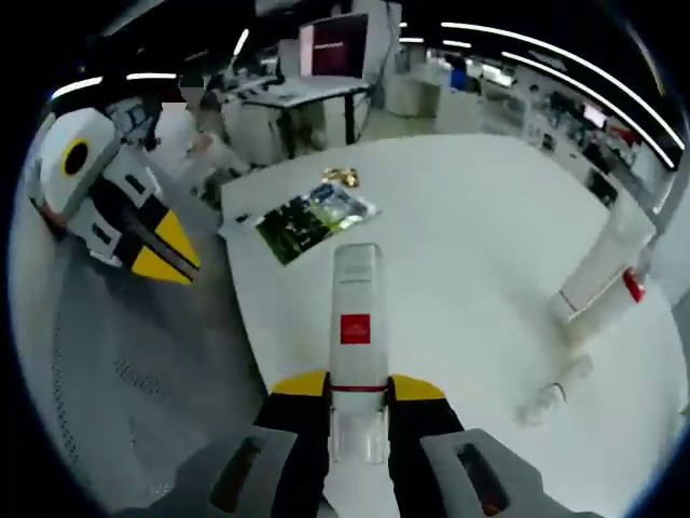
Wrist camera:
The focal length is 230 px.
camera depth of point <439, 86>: 232.3 cm.
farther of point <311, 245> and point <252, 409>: Point <311, 245>.
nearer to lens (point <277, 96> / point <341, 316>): Point <341, 316>.
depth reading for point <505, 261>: 27.3 cm.
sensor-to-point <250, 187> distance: 37.6 cm.
